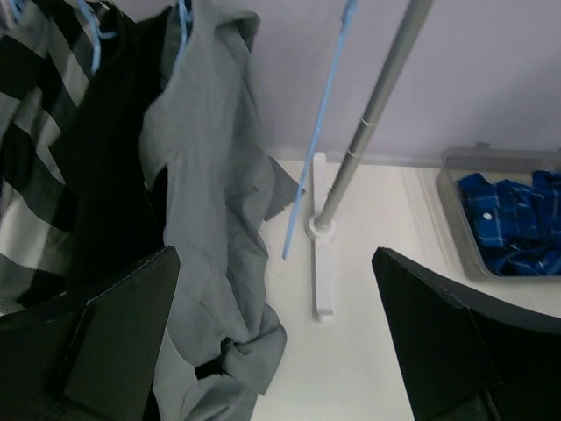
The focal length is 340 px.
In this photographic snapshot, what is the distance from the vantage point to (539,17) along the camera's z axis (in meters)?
0.530

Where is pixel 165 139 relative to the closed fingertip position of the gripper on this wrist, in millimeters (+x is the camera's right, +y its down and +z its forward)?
(-88, -77, 113)

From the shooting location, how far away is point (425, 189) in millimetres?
789

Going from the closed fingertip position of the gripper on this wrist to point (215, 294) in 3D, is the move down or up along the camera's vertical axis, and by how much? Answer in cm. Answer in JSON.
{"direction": "down", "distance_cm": 6.7}

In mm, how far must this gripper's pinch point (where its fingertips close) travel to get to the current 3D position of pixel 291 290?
491

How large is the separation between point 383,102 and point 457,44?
29.5 centimetres

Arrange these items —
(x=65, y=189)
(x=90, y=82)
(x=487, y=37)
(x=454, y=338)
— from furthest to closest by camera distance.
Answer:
(x=487, y=37), (x=65, y=189), (x=90, y=82), (x=454, y=338)

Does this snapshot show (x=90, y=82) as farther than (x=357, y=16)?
No

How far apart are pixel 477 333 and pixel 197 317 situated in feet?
1.041

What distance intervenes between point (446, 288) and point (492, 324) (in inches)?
1.06

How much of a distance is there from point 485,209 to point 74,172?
0.744 meters

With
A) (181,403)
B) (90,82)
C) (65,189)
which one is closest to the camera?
(90,82)

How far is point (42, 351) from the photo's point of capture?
0.212ft

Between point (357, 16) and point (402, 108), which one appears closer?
point (357, 16)

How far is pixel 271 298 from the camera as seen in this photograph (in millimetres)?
612

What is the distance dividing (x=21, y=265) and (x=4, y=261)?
11 mm

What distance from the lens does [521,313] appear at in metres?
0.080

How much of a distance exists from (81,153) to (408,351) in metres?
0.254

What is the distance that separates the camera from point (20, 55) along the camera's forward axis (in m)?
0.241

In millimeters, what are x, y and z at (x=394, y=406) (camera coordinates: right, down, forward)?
(183, 312, 548)

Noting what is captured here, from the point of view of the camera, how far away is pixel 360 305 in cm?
62.7

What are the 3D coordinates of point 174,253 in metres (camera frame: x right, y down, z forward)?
(-0.046, 0.017, 0.146)

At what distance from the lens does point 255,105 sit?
0.506 meters

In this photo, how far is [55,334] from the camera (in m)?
0.068

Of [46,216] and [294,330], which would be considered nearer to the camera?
[46,216]

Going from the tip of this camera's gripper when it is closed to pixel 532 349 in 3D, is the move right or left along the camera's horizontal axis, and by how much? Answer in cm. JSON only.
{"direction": "right", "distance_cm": 4.5}

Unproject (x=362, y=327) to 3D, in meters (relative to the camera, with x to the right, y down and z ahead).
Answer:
(0.144, 0.203, 0.607)
